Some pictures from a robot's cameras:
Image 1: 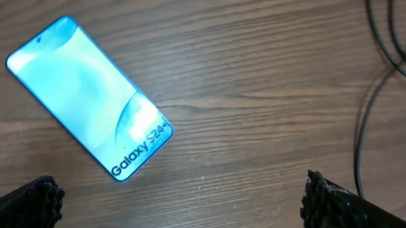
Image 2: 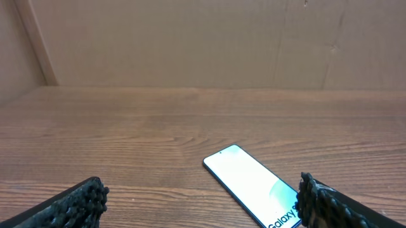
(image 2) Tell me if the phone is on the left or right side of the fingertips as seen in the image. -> right
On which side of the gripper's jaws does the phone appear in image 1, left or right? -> left
